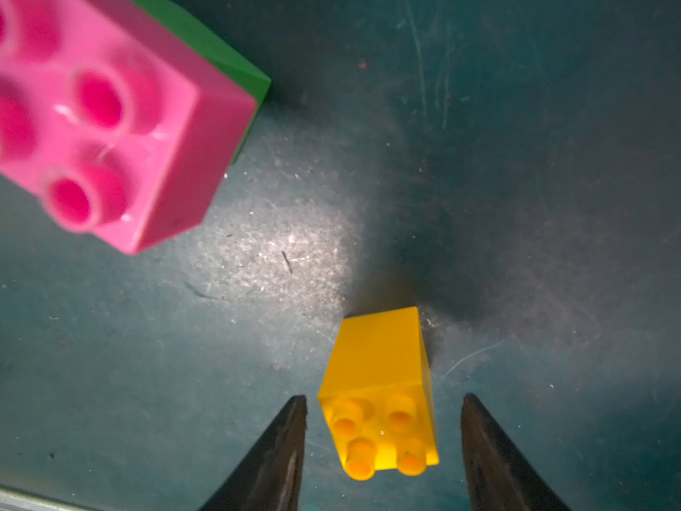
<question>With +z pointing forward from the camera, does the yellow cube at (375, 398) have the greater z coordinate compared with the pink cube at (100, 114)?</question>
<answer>Yes.</answer>
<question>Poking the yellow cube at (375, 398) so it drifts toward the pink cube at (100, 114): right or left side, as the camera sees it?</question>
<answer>Right.</answer>
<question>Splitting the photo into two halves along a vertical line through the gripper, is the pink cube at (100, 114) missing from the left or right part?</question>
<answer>Right.</answer>
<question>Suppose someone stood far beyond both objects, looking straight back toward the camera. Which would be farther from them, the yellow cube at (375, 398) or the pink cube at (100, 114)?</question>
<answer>The pink cube.</answer>
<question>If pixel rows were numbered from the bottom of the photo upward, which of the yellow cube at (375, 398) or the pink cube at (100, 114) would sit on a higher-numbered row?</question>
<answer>The pink cube.</answer>
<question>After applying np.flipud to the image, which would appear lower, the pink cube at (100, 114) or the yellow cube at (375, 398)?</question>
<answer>The pink cube.</answer>
